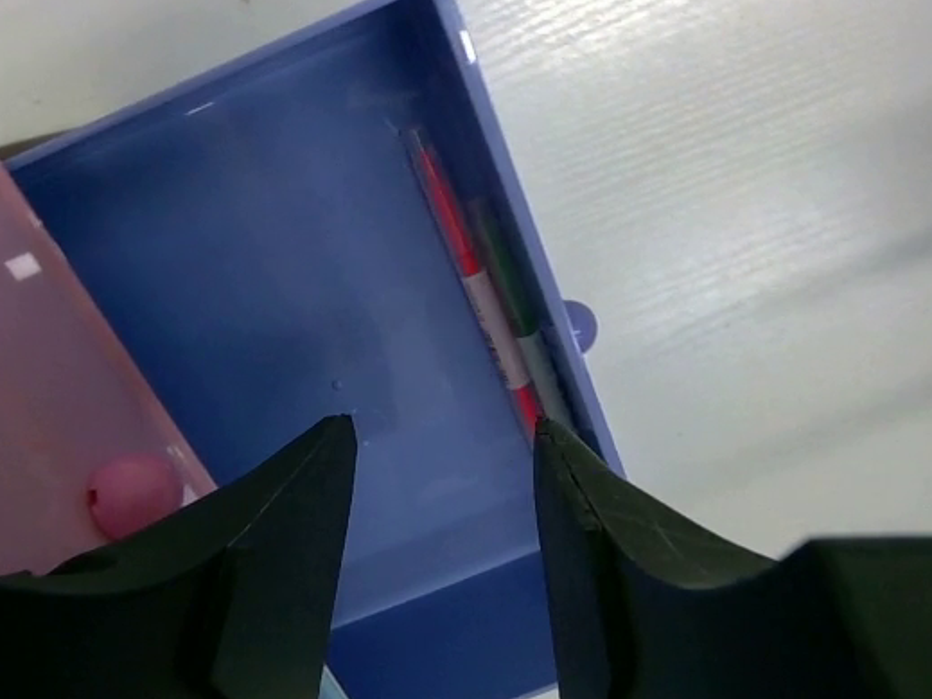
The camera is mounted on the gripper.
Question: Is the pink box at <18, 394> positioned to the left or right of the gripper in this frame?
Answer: Hmm, left.

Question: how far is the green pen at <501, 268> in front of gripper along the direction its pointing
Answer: I'd say 10.1 centimetres.

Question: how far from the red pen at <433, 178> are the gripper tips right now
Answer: Around 12.0 centimetres, I'd say.

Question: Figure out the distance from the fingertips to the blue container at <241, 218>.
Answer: Estimated at 13.4 centimetres.

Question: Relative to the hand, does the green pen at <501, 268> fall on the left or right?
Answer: Looks like right.

